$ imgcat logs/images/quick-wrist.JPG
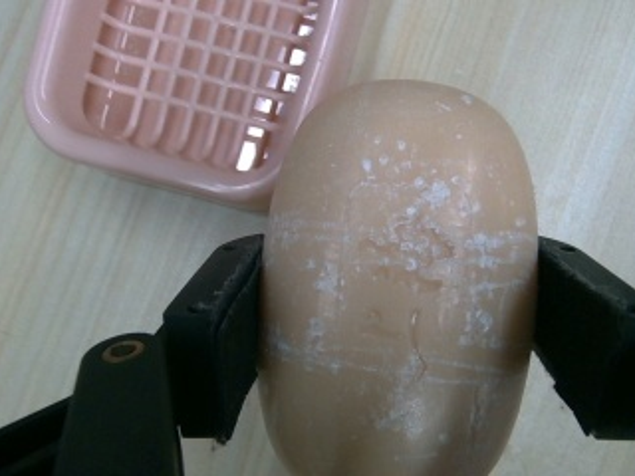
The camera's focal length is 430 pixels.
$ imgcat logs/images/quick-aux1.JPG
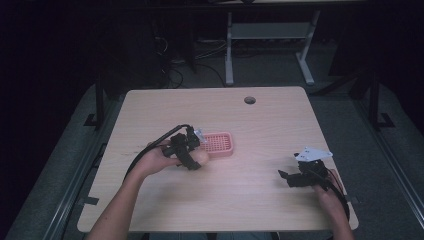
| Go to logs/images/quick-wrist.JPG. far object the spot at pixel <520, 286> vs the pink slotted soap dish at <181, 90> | The pink slotted soap dish at <181, 90>. |
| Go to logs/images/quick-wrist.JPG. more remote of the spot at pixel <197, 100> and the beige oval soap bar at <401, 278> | The spot at pixel <197, 100>. |
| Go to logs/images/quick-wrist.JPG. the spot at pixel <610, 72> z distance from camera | 142 millimetres. |
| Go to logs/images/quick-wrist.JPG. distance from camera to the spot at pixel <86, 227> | 163 millimetres. |
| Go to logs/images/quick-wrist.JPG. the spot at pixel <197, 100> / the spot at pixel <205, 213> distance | 39 millimetres. |
